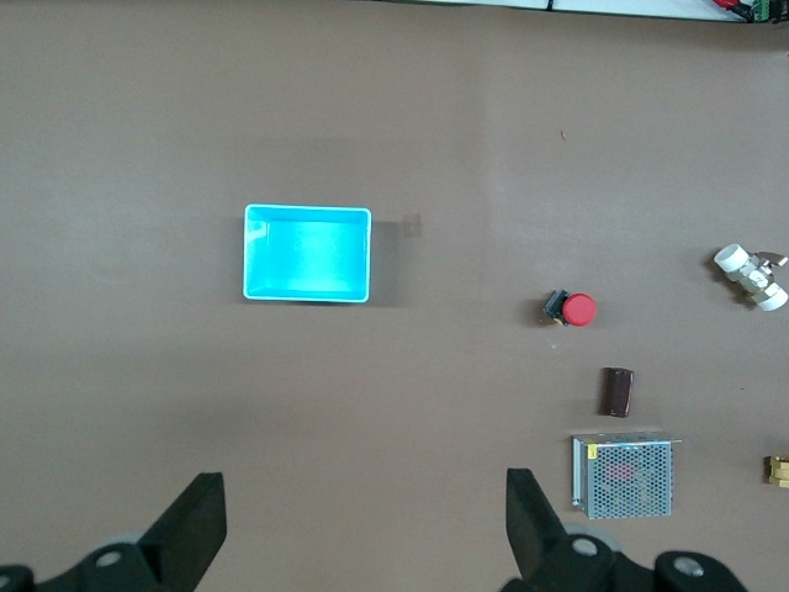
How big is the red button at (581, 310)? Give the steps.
Physical size ≈ 3.9 cm
Edges: (562, 310), (596, 310)
Apparent size = 596 - 562 = 34 px
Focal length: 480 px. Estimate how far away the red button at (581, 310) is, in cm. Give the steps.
Distance = focal length * physical size / apparent size = 480 * 3.9 / 34 = 55.1 cm
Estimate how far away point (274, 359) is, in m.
0.62
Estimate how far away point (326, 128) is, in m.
0.61
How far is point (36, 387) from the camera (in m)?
0.61
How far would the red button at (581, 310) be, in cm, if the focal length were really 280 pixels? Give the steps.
Distance = focal length * physical size / apparent size = 280 * 3.9 / 34 = 32.1 cm
